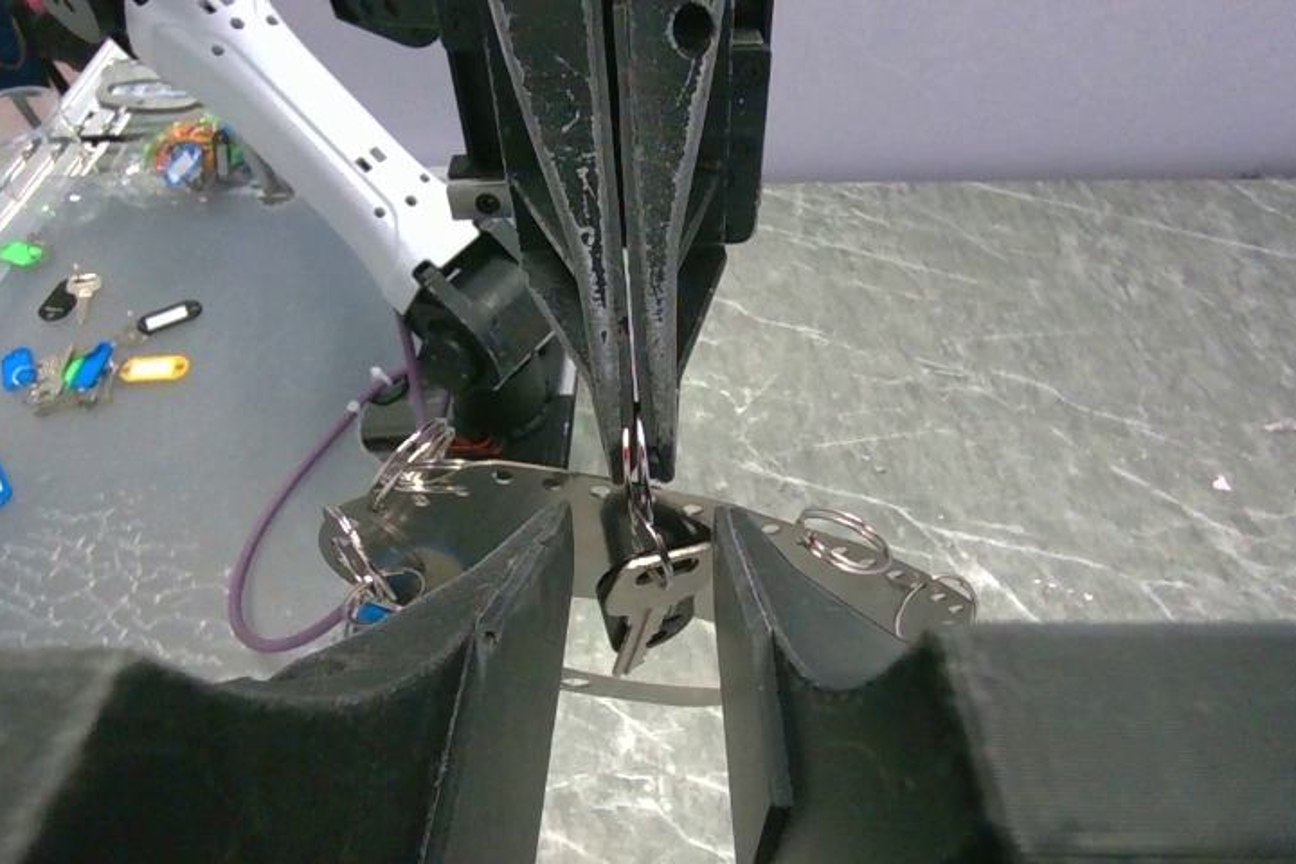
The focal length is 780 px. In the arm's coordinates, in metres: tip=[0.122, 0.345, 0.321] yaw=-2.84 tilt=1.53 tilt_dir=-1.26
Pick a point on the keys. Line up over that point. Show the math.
Keys: pixel (638, 589)
Where the gripper would land: (644, 529)
Gap right in the picture ≈ -0.001 m
Gap up in the picture ≈ -0.008 m
Picture right, in the arm's axes = (cos(yaw), sin(yaw)) = (cos(-2.84), sin(-2.84)) = (-0.955, -0.297)
Picture up, in the arm's axes = (-sin(yaw), cos(yaw)) = (0.297, -0.955)
Move = gap right × picture right + gap up × picture up = -0.001 × (-0.955, -0.297) + (-0.008) × (0.297, -0.955) = (-0.001, 0.008) m
Goal = tip + move = (0.122, 0.345) + (-0.001, 0.008) = (0.121, 0.353) m
Length of the move = √((-0.001)² + 0.008²) = 0.008 m
Lined up before the move (within 0.02 m)? 0.008 < 0.02, so yes
